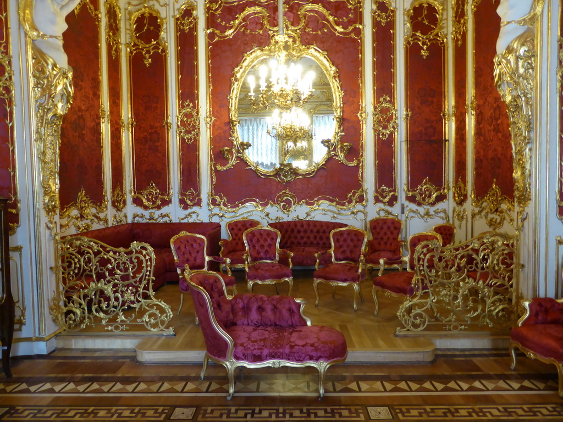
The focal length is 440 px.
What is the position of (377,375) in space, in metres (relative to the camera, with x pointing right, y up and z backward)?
(0.81, -1.37, -3.66)

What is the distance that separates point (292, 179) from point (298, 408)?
15.6 feet

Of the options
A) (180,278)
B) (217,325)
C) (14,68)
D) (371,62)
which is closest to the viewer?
(217,325)

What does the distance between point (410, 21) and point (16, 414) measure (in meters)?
7.37

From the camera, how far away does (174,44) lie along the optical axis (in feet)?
24.3

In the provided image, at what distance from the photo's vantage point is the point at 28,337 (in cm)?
420

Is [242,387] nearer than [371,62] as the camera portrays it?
Yes

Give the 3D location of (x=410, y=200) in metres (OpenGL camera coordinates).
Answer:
(2.18, 0.17, -7.42)

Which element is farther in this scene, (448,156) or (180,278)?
(448,156)

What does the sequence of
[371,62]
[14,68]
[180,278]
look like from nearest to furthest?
[14,68]
[180,278]
[371,62]

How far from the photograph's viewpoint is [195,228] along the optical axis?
23.7ft

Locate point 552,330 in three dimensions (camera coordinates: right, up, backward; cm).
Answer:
(216, -95, -349)

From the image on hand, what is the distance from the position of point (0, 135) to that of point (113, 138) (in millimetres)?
3023

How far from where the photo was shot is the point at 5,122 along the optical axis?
408cm

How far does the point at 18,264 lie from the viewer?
415 cm

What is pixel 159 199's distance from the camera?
7562 mm

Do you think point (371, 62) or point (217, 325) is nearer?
point (217, 325)

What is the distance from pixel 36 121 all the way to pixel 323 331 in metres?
3.27

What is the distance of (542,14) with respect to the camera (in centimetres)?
390

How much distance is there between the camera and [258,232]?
6219 millimetres

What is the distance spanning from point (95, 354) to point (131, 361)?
0.45m

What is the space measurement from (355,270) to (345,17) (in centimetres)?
445

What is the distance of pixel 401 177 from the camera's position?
742 cm
